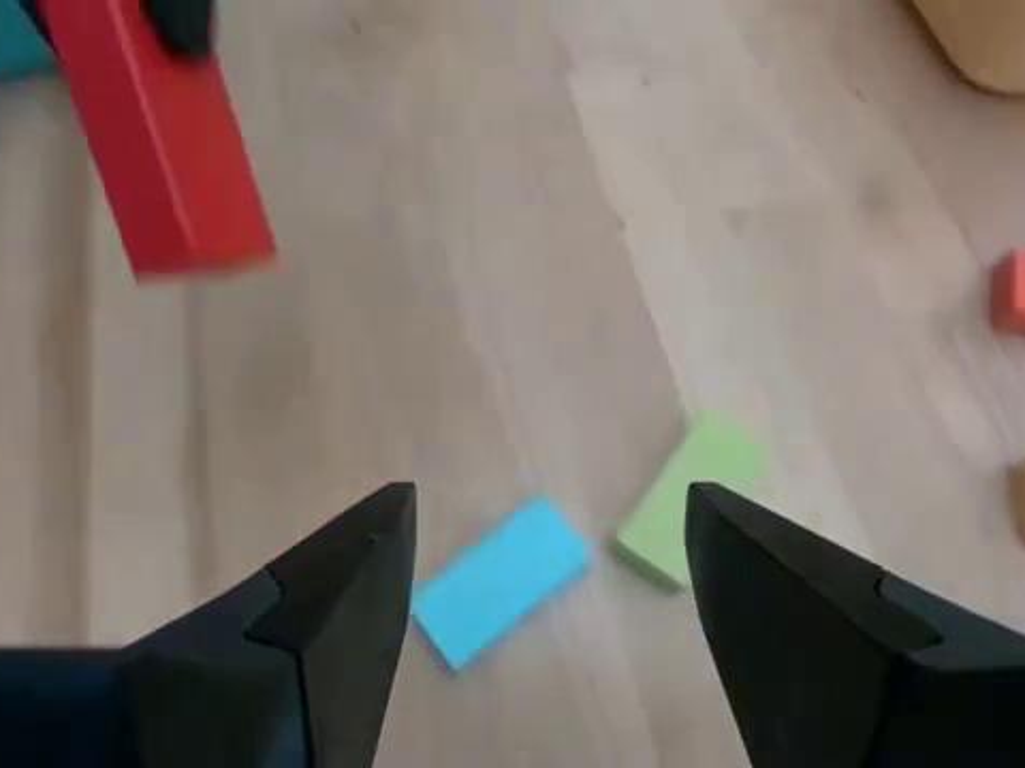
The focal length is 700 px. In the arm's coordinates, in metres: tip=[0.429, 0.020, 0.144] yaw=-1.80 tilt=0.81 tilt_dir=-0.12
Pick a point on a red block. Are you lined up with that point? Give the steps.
Red block: pixel (161, 124)
Where the gripper would land, going straight down: (560, 618)
Offset right in the picture ≈ -0.065 m
Offset up in the picture ≈ 0.065 m
Picture right, in the arm's axes = (cos(yaw), sin(yaw)) = (cos(-1.80), sin(-1.80)) = (-0.227, -0.974)
Picture up, in the arm's axes = (-sin(yaw), cos(yaw)) = (0.974, -0.227)
Move = offset right × picture right + offset up × picture up = -0.065 × (-0.227, -0.974) + 0.065 × (0.974, -0.227) = (0.078, 0.049) m
Goal = tip + move = (0.429, 0.020) + (0.078, 0.049) = (0.507, 0.069) m
Length of the move = √(0.078² + 0.049²) = 0.092 m
Lined up (within 0.02 m)? 0.092 ≥ 0.02, so no
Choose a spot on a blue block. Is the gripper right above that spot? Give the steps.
Blue block: pixel (526, 562)
Where the gripper would land, going straight down: (560, 618)
Offset right in the picture ≈ -0.010 m
Offset up in the picture ≈ 0.017 m
Picture right, in the arm's axes = (cos(yaw), sin(yaw)) = (cos(-1.80), sin(-1.80)) = (-0.227, -0.974)
Picture up, in the arm's axes = (-sin(yaw), cos(yaw)) = (0.974, -0.227)
Move = offset right × picture right + offset up × picture up = -0.010 × (-0.227, -0.974) + 0.017 × (0.974, -0.227) = (0.019, 0.006) m
Goal = tip + move = (0.429, 0.020) + (0.019, 0.006) = (0.448, 0.026) m
Length of the move = √(0.019² + 0.006²) = 0.01992 m
Lined up (within 0.02 m)? 0.01992 < 0.02, so yes
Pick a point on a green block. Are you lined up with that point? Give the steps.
Green block: pixel (720, 457)
Where the gripper would land, going straight down: (560, 618)
Offset right in the picture ≈ 0.060 m
Offset up in the picture ≈ 0.054 m
Picture right, in the arm's axes = (cos(yaw), sin(yaw)) = (cos(-1.80), sin(-1.80)) = (-0.227, -0.974)
Picture up, in the arm's axes = (-sin(yaw), cos(yaw)) = (0.974, -0.227)
Move = offset right × picture right + offset up × picture up = 0.060 × (-0.227, -0.974) + 0.054 × (0.974, -0.227) = (0.039, -0.071) m
Goal = tip + move = (0.429, 0.020) + (0.039, -0.071) = (0.468, -0.051) m
Length of the move = √(0.039² + (-0.071)²) = 0.081 m
Lined up (within 0.02 m)? 0.081 ≥ 0.02, so no
